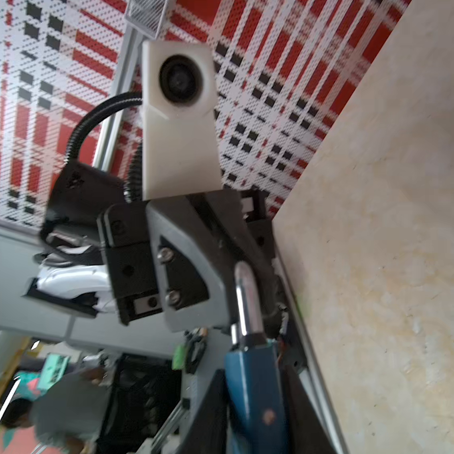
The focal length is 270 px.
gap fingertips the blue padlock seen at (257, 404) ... 2.8cm
